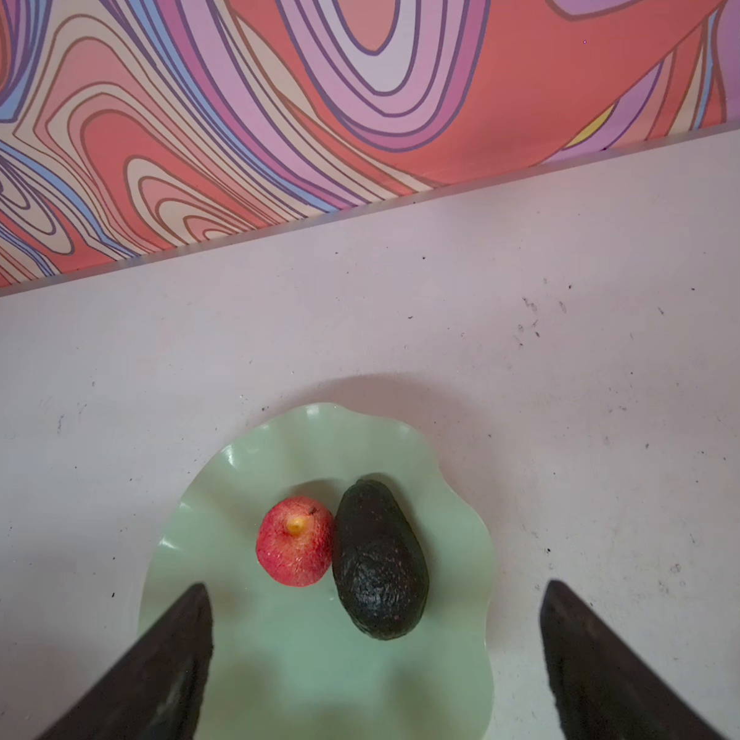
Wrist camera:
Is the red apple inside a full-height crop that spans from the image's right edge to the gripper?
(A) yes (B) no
(B)
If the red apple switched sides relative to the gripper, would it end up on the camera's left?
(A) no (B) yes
(A)
